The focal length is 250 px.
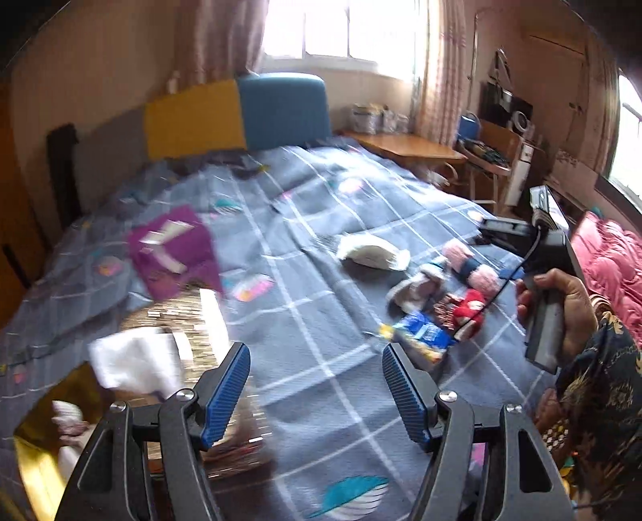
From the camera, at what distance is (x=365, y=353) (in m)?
0.30

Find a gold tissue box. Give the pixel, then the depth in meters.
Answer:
[180, 321], 0.199 meters

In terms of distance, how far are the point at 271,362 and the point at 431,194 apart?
707 millimetres

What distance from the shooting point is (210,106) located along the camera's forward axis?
2.310ft

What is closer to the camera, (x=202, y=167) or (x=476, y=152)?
(x=202, y=167)

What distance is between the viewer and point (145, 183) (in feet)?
2.11

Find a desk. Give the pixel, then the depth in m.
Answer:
[401, 148], 0.974 m

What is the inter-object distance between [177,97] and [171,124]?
118mm

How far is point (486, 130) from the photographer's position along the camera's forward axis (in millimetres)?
1436

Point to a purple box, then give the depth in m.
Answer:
(173,249), 0.243 m

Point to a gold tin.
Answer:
(37, 453)

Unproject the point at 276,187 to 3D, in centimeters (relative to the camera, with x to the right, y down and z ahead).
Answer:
(-10.5, -24.8, 62.7)

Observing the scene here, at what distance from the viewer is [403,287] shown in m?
0.35

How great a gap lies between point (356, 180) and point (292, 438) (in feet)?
1.93

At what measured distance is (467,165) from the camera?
143.1cm

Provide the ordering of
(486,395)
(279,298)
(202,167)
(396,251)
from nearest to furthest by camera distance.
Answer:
(486,395) < (279,298) < (396,251) < (202,167)

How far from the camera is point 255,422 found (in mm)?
150

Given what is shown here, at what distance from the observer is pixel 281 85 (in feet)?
2.50

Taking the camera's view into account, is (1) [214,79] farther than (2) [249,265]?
Yes

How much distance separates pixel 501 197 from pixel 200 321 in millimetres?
2365

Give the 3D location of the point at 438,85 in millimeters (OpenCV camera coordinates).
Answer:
(741, -1169, 997)
